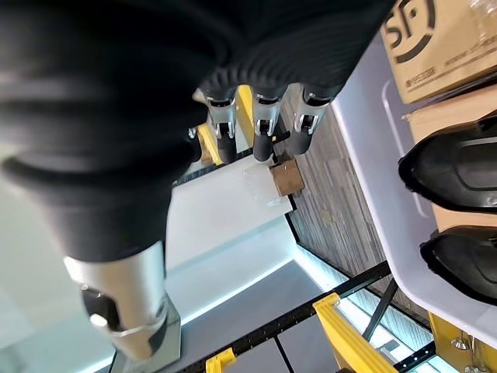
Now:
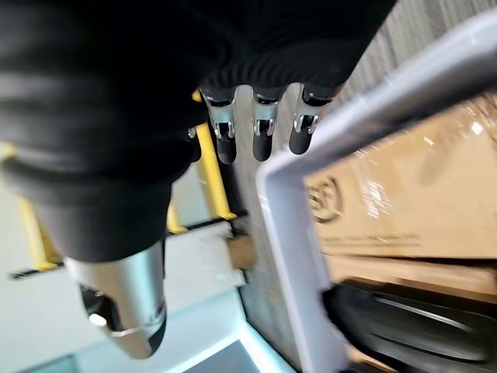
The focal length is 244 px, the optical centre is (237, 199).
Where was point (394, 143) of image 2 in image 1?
out of view
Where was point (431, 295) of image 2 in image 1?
out of view
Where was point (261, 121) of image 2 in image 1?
on the gripper
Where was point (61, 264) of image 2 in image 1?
hidden
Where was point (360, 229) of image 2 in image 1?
[465, 40]
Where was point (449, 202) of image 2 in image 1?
out of view
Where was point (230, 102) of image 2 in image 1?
on the gripper
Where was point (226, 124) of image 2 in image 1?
on the gripper
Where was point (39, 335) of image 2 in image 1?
hidden
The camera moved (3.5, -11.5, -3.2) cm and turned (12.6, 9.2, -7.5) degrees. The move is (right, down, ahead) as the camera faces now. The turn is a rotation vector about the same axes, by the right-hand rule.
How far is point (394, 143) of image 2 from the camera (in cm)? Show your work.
Match in image 1: out of view, so can't triangulate
Estimated depth ~ 26.7 cm
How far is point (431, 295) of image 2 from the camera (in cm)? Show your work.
Match in image 1: out of view, so can't triangulate
Estimated depth ~ 29.5 cm
